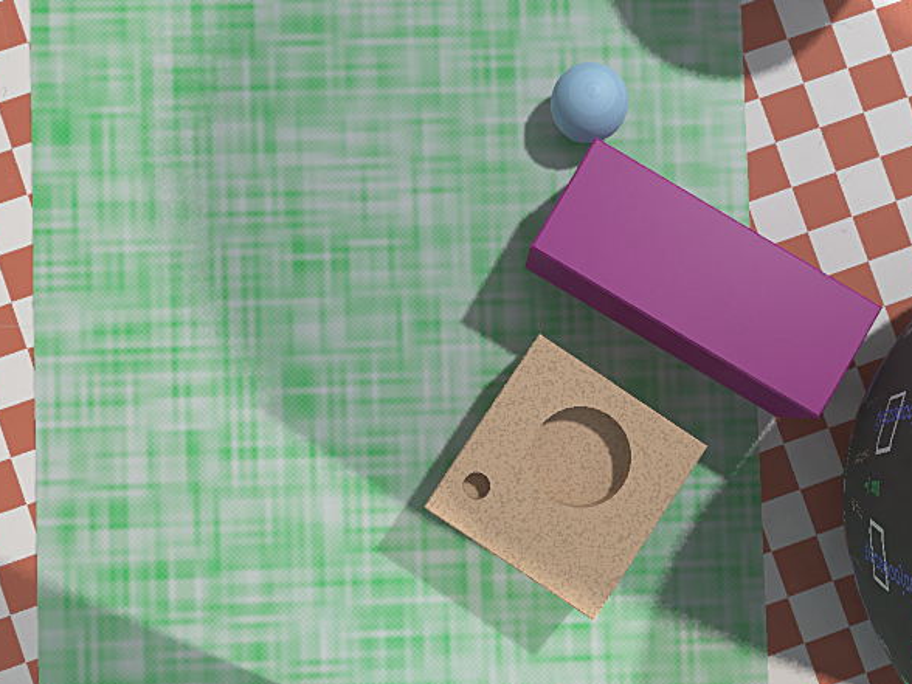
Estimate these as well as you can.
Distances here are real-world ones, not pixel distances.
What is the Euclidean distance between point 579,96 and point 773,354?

about 10 cm

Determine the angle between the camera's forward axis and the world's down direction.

about 5°

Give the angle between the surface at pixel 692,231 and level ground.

about 0°

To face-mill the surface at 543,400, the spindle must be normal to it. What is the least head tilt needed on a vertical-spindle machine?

about 0°

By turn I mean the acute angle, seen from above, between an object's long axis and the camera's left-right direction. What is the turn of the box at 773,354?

about 31°

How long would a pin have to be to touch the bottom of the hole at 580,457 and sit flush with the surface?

about 1 cm

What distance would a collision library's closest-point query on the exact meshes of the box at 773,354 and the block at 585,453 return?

about 2 cm

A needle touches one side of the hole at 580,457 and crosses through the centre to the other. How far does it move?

about 3 cm

